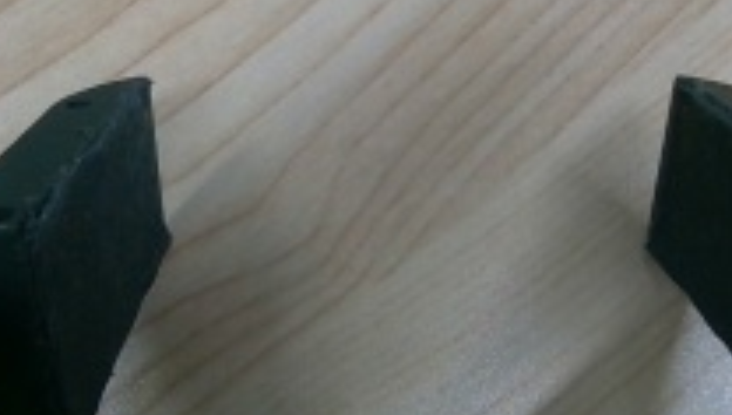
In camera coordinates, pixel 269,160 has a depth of 4 inches.
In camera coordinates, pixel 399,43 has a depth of 5 inches.
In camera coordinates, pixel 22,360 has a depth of 3 inches.
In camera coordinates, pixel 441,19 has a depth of 5 inches.
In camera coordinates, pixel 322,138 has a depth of 4 inches.
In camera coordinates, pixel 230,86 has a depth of 4 inches.
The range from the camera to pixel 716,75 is 5 inches.
